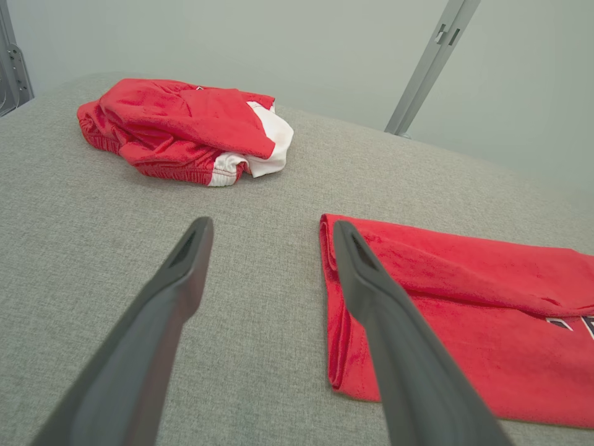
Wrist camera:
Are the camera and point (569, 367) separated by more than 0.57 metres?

no

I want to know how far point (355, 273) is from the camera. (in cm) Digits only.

8

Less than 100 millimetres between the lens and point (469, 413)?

yes

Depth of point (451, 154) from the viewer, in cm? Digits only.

48

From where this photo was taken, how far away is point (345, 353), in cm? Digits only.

20

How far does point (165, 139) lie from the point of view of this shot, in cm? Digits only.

24

